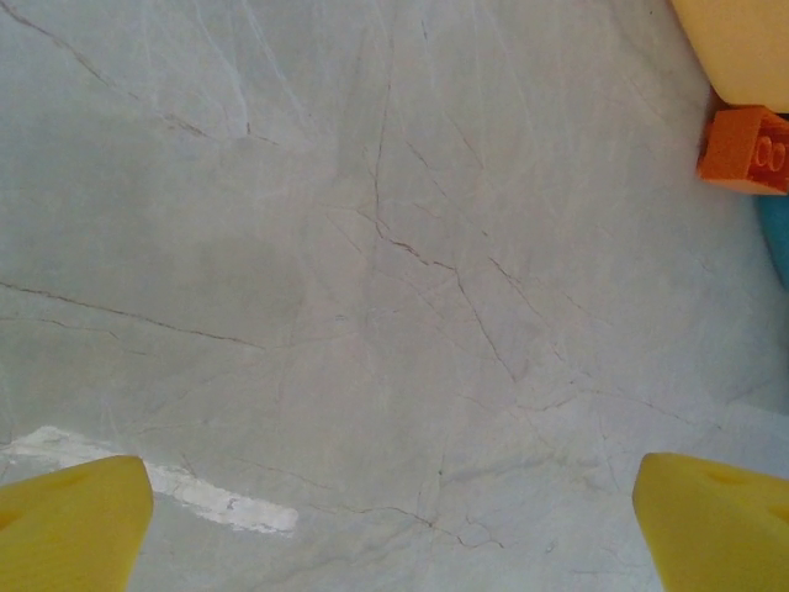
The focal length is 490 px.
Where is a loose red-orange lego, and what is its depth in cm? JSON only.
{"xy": [746, 148], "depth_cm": 21.3}
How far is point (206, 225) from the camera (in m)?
0.124
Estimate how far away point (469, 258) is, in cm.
17.2
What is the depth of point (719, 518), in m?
0.071
